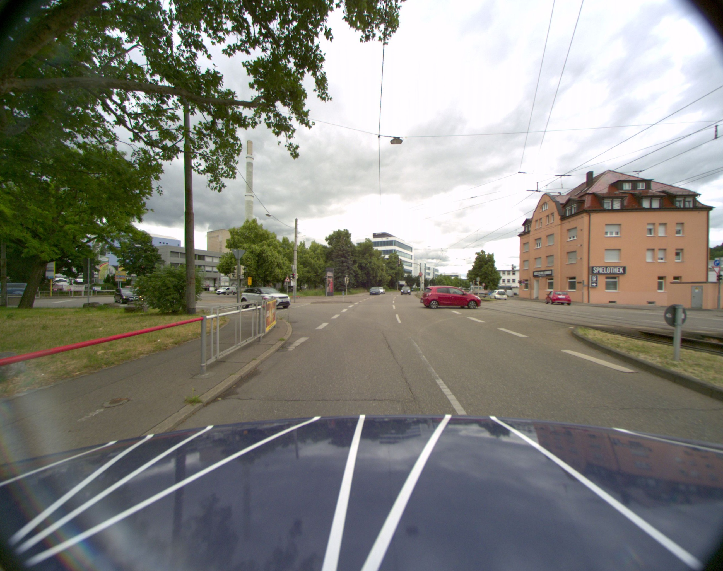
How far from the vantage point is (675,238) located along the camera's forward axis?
31.4 meters

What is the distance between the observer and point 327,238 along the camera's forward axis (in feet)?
198

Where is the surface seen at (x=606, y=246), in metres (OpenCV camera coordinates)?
(30.78, -5.25, 32.05)

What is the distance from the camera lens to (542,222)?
41.0 meters

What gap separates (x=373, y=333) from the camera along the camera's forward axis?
878 cm

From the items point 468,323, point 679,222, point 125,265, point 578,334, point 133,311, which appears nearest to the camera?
point 578,334

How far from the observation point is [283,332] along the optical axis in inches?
364

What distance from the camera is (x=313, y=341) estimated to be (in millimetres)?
8013

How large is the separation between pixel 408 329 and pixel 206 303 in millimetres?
25378

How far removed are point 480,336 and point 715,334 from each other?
30.7ft

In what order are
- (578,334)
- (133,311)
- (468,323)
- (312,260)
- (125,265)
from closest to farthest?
(578,334)
(468,323)
(133,311)
(125,265)
(312,260)

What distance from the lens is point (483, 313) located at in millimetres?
14842

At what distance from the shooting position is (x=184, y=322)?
10444 mm

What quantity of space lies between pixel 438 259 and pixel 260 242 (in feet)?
102

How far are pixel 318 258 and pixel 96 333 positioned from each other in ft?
220

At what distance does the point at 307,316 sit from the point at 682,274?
45919mm

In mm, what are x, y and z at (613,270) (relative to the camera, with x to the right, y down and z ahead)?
(31460, -2284, 31901)

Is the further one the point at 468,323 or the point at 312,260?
the point at 312,260

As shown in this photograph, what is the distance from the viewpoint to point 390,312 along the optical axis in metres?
15.9

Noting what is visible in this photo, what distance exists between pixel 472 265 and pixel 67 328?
79863mm

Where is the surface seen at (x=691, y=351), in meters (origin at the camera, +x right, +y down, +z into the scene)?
(9.30, 1.77, 7.18)

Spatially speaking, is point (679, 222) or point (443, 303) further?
point (679, 222)
